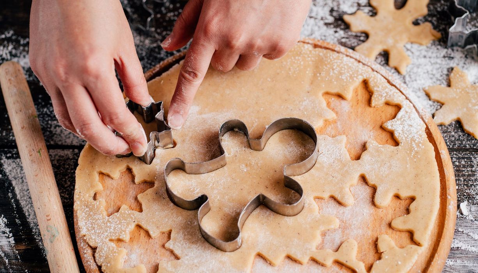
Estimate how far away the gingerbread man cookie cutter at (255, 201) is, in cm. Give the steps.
Edge pixels: (184, 209), (309, 123)
Physical size across the line of sight ≈ 12.2 cm
Apparent size = √((309 − 184)² + (209 − 123)²) = 152 px
Focal length ≈ 1030 px
Distance = focal length × physical size ÷ apparent size = 1030 × 12.2 ÷ 152 = 82.7 cm
